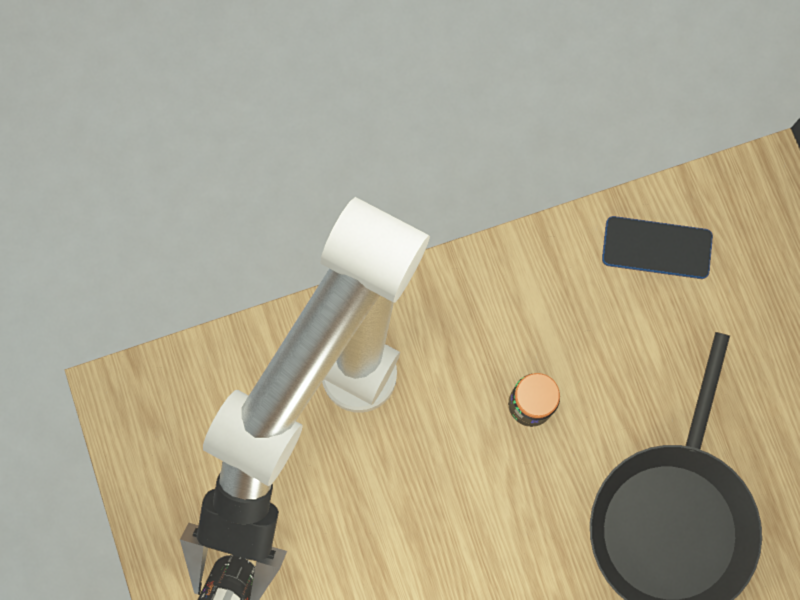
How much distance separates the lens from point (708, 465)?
1.814m

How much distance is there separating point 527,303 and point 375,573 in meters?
0.449

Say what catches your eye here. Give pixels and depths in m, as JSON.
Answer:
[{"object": "pan", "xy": [678, 516], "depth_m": 1.822}]

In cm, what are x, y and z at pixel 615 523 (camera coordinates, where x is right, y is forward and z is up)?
(30.6, 182.0, -31.7)

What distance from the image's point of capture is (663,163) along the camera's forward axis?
9.138ft

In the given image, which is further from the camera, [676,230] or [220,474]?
[676,230]

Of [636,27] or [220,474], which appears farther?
[636,27]

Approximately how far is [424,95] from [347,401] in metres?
1.164

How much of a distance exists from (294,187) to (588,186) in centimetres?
63.6

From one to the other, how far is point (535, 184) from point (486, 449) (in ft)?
3.450

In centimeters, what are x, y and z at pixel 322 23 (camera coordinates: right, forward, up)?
(-17.3, 285.4, 61.6)

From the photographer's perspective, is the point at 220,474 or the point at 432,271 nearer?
the point at 220,474

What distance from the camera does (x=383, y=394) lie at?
71.96 inches

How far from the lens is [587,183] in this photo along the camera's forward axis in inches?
109.24

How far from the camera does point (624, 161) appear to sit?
109.68 inches

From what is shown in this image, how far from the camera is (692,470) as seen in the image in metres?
1.834

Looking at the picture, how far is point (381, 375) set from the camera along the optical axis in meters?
1.718

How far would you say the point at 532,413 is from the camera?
1.759m
